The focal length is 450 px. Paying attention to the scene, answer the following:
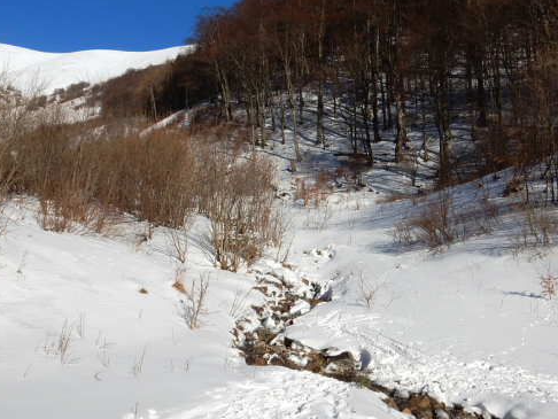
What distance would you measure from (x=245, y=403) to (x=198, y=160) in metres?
9.35

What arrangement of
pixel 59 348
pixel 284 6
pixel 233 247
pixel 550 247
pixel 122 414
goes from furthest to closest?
pixel 284 6 > pixel 233 247 > pixel 550 247 > pixel 59 348 > pixel 122 414

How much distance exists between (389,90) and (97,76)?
18.0 meters

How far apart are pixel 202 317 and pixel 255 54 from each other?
23.1m

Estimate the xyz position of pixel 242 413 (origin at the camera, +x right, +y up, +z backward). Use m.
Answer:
(-0.37, -2.08, -4.56)

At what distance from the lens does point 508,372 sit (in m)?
6.42

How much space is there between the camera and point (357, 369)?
23.5 feet

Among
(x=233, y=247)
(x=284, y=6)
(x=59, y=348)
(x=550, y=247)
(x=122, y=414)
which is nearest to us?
(x=122, y=414)

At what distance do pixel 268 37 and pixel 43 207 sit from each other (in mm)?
20954

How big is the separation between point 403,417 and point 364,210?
536 inches

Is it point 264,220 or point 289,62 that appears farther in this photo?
point 289,62

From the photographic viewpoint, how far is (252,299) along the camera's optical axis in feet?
33.0

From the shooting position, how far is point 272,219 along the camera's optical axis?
538 inches

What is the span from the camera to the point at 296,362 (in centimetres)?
727

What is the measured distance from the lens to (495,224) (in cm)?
1189

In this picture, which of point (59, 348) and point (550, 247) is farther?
point (550, 247)

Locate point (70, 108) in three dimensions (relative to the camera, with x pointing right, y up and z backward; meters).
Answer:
(-6.29, 3.04, -13.50)

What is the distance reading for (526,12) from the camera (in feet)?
62.1

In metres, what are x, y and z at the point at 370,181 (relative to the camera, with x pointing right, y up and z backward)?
(4.51, 1.36, -22.69)

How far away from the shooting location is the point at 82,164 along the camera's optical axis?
11708 mm

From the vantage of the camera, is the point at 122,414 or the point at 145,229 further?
the point at 145,229

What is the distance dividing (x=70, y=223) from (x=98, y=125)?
4.18 m

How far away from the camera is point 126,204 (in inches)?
548
